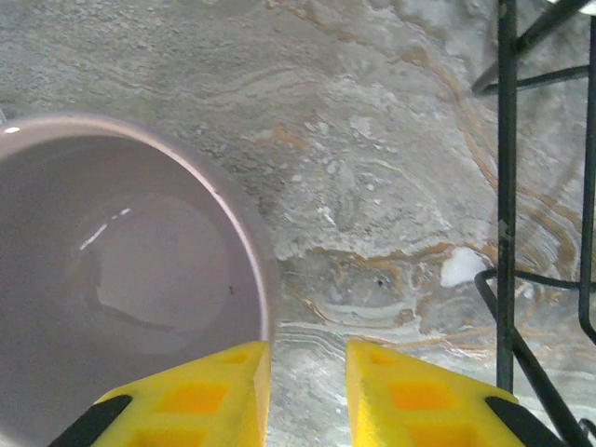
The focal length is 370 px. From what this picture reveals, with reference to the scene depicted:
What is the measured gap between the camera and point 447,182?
0.152 metres

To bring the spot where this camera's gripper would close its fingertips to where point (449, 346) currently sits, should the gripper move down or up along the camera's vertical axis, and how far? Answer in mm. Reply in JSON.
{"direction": "down", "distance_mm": 20}

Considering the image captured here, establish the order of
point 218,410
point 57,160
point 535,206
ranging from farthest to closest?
point 535,206
point 57,160
point 218,410

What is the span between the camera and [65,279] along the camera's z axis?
0.515ft

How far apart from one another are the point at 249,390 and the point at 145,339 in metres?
0.123

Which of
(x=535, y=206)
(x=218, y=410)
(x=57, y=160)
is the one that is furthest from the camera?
(x=535, y=206)

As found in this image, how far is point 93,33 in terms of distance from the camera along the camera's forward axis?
158mm

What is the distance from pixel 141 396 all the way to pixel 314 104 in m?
0.125

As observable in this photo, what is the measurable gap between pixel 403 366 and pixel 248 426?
1.29 inches

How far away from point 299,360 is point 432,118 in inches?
4.86

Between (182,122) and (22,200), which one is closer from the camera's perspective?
(22,200)

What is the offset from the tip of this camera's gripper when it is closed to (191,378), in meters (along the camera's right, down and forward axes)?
(-0.023, -0.005, -0.022)

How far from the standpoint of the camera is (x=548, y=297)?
0.156 meters

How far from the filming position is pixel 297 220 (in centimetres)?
16.2

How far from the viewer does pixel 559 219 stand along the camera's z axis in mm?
150

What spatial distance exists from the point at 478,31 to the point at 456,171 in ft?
0.180

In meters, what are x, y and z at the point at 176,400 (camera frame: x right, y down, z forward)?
(-0.023, 0.033, 0.067)

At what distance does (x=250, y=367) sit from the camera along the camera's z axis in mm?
74

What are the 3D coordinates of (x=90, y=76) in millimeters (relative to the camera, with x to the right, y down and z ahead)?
(-94, -66, 161)

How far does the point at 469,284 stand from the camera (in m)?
0.158

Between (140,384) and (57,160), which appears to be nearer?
(140,384)

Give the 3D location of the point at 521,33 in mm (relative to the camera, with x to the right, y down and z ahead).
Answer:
(85, -74, 140)

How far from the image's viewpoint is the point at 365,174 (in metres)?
0.155

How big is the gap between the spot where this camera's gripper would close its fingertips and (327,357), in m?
0.084

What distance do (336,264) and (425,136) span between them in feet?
0.217

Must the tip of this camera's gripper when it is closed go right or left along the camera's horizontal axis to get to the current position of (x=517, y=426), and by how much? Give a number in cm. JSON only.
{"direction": "right", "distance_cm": 3.1}

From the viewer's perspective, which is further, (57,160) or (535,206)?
(535,206)
